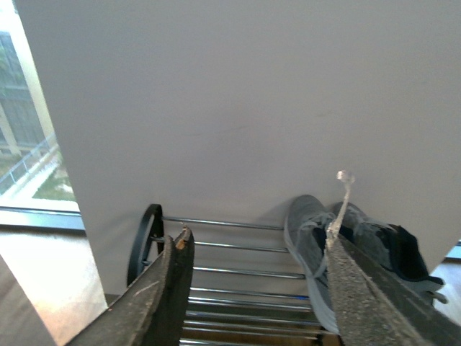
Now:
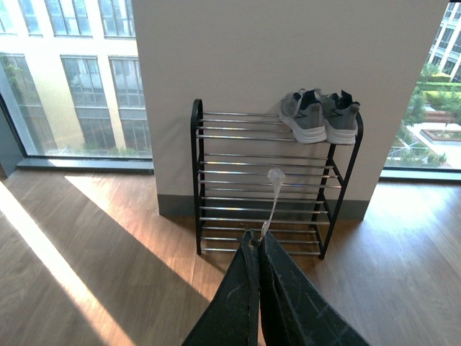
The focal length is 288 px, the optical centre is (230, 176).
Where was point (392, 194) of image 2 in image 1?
hidden
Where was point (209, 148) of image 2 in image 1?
hidden
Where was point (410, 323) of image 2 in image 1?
out of view
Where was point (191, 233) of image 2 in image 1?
hidden
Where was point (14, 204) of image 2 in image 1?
out of view
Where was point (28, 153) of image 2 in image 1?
out of view
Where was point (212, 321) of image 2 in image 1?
on the gripper
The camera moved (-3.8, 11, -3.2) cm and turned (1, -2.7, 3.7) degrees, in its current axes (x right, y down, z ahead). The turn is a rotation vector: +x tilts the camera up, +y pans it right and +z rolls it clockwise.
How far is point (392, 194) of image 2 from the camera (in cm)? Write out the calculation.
Match in image 1: hidden, so can't triangulate
Depth by eye ≈ 134.7 cm
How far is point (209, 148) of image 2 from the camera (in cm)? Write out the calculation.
Match in image 1: hidden, so can't triangulate
Depth by eye ≈ 106.8 cm
